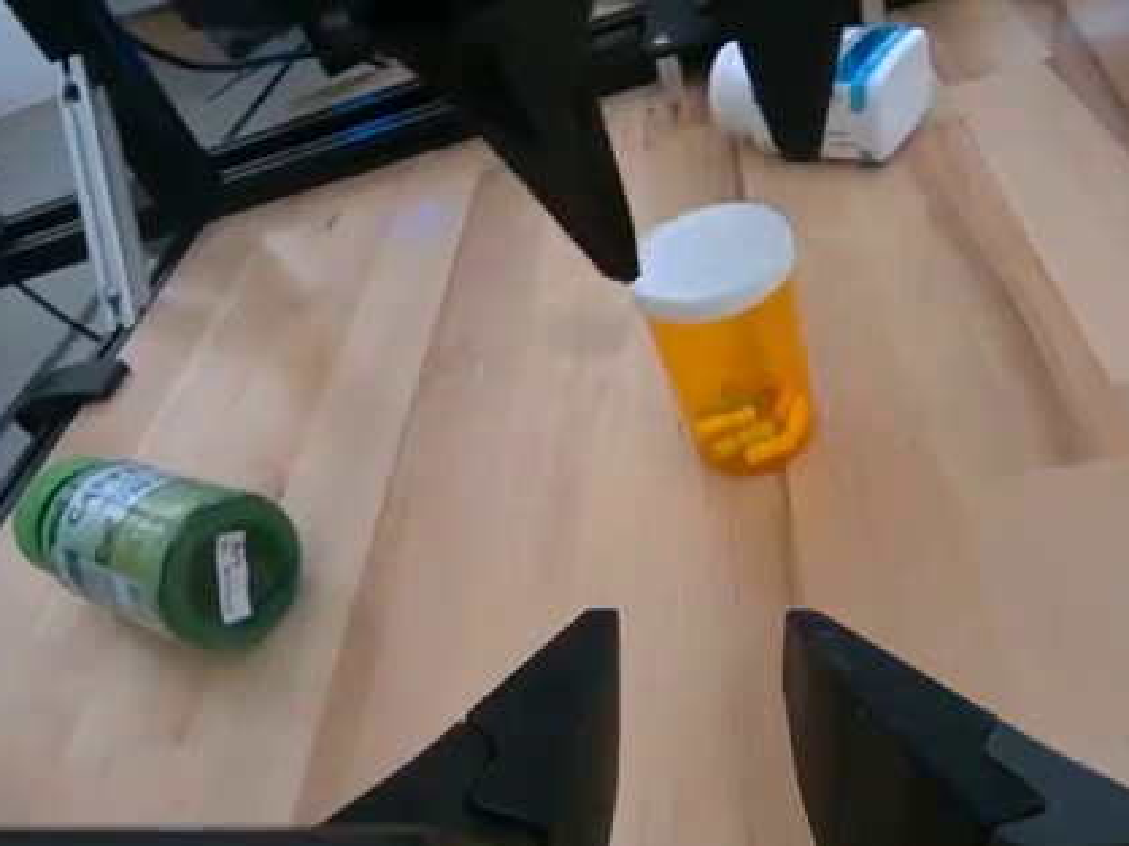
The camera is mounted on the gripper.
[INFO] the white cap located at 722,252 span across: 1.7 inches.
